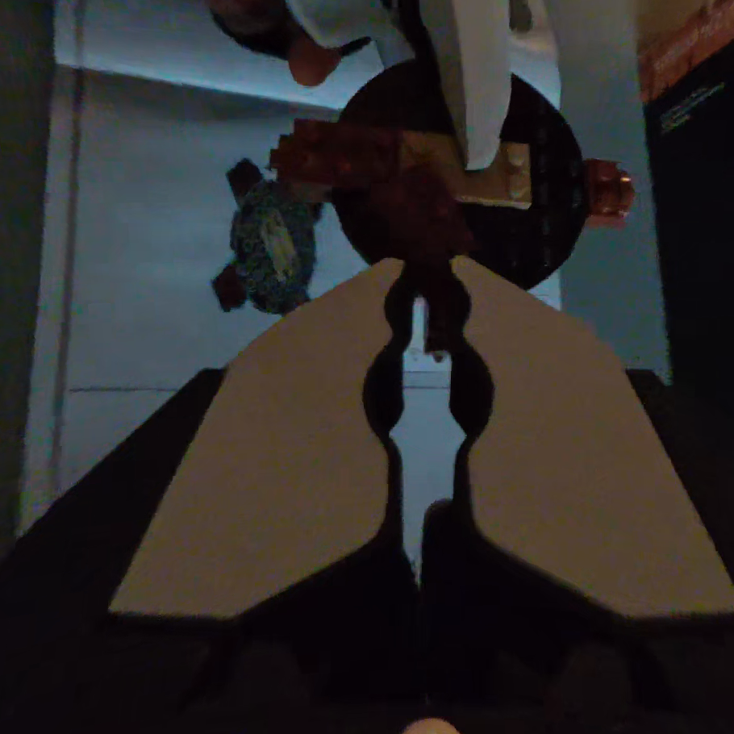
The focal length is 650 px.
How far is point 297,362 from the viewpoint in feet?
0.321

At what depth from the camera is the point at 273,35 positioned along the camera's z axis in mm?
179

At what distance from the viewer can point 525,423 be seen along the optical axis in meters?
0.085

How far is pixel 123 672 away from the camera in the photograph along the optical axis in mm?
64

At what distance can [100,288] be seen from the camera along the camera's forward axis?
0.201m

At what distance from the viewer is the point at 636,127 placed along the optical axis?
0.270 meters

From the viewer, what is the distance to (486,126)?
5.50 inches
